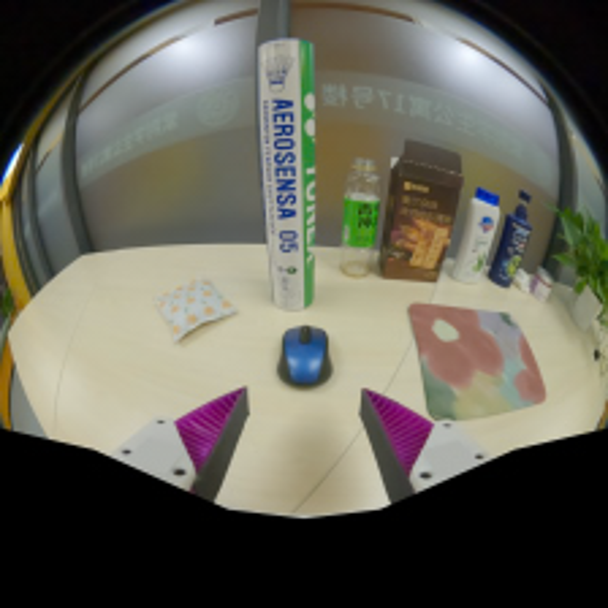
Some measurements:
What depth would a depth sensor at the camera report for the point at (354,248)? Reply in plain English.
0.393m.
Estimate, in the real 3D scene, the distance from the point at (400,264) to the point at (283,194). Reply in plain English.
Straight line: 0.254m.
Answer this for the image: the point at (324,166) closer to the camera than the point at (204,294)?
No.
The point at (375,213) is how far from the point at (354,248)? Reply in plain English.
Roughly 0.072m.
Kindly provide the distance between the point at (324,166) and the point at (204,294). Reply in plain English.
0.403m or so.
